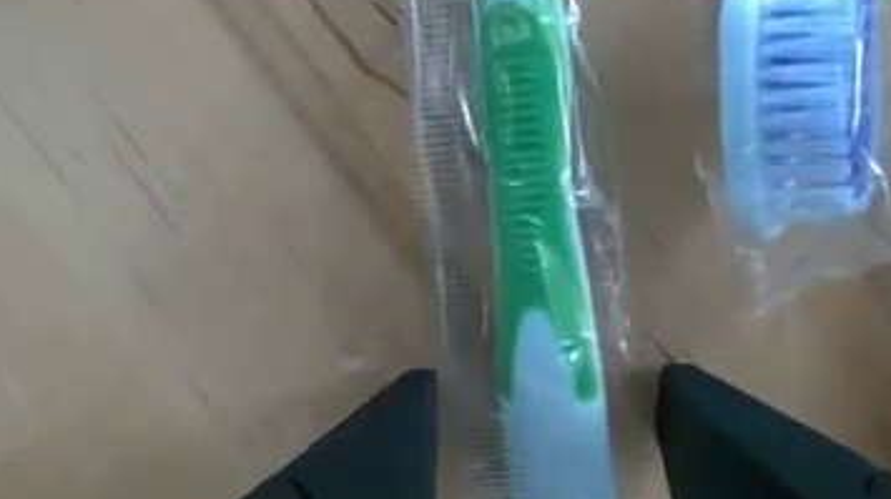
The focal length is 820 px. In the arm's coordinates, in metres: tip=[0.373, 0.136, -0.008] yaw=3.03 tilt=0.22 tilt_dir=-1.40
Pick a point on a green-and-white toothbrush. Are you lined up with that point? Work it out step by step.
Green-and-white toothbrush: pixel (525, 309)
Spot straight below the gripper: (563, 394)
Gap right in the picture ≈ -0.005 m
Gap up in the picture ≈ 0.016 m
Picture right, in the arm's axes = (cos(yaw), sin(yaw)) = (cos(3.03), sin(3.03)) = (-0.994, 0.111)
Picture up, in the arm's axes = (-sin(yaw), cos(yaw)) = (-0.111, -0.994)
Move = gap right × picture right + gap up × picture up = -0.005 × (-0.994, 0.111) + 0.016 × (-0.111, -0.994) = (0.003, -0.016) m
Target = tip + move = (0.373, 0.136) + (0.003, -0.016) = (0.376, 0.120) m
Distance to move = √(0.003² + (-0.016)²) = 0.016 m
Lined up (within 0.02 m)? 0.016 < 0.02, so yes
